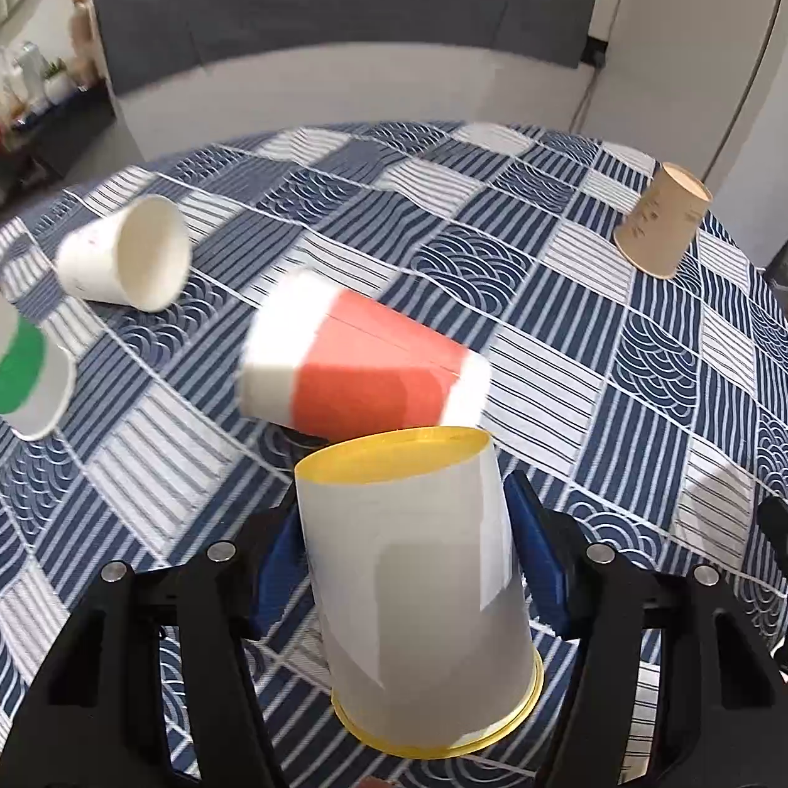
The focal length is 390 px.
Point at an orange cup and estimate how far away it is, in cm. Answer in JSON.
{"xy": [366, 374], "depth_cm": 14.0}
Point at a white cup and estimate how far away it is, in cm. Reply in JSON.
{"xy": [416, 594], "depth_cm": 7.9}
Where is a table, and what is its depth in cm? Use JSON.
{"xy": [693, 374], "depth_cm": 22.9}
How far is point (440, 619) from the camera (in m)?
0.078
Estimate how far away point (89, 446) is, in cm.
16.7
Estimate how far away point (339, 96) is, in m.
0.718
